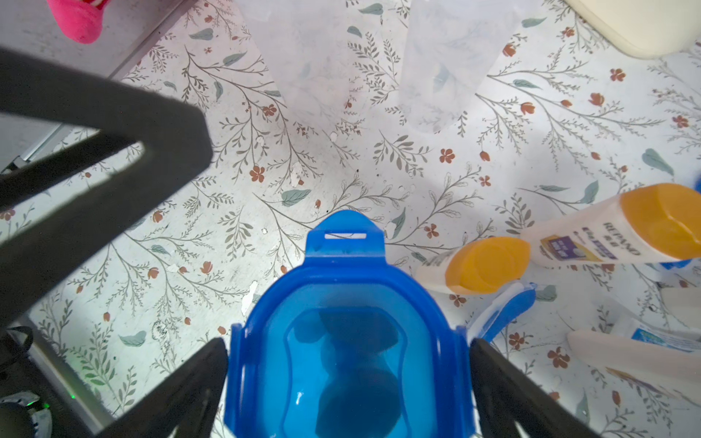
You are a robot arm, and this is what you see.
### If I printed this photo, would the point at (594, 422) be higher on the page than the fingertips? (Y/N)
N.

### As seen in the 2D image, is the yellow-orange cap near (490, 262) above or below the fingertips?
Above.

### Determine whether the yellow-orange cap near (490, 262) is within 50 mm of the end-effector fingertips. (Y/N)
N.

